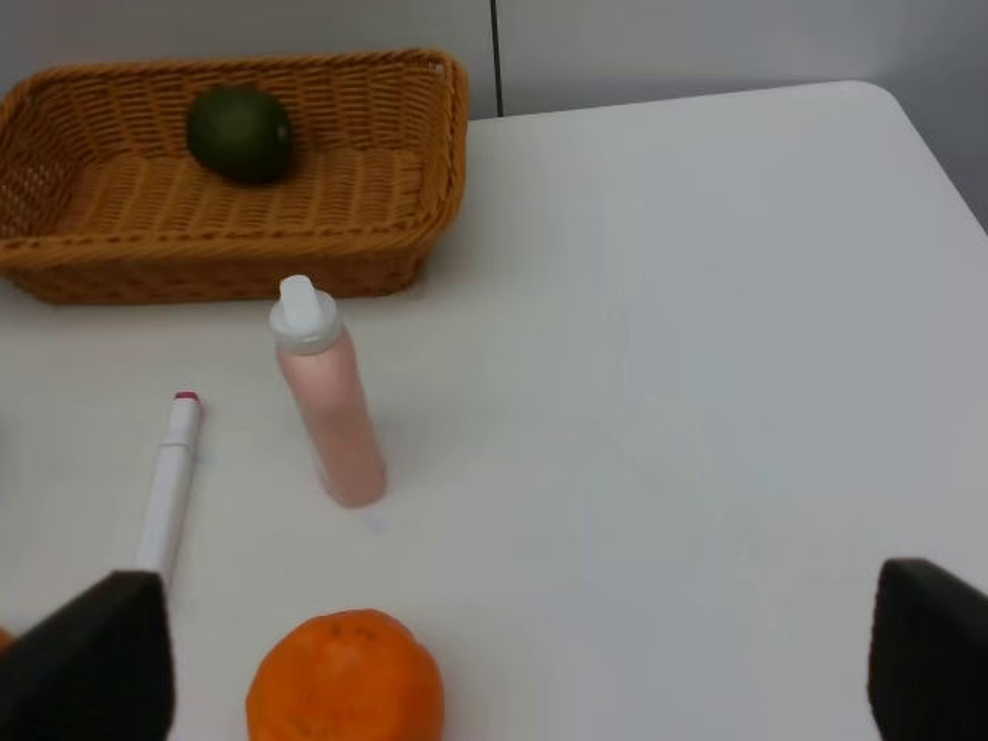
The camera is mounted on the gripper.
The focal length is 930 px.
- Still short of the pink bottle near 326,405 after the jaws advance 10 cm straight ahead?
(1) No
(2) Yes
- (2) Yes
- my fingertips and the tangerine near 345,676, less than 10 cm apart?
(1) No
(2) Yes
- (1) No
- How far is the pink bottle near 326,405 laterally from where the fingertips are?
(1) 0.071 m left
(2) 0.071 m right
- (1) 0.071 m left
